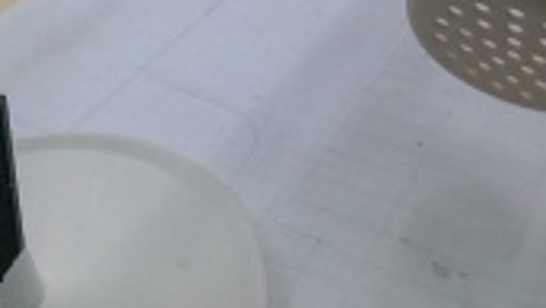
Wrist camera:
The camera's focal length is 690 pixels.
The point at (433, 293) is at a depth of 30.9 cm.
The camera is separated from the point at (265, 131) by 38.6 cm.
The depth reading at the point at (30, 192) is 33.9 cm.
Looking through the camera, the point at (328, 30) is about 46.1 cm away.
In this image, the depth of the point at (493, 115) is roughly 39.8 cm.
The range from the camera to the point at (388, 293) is 30.9 cm.
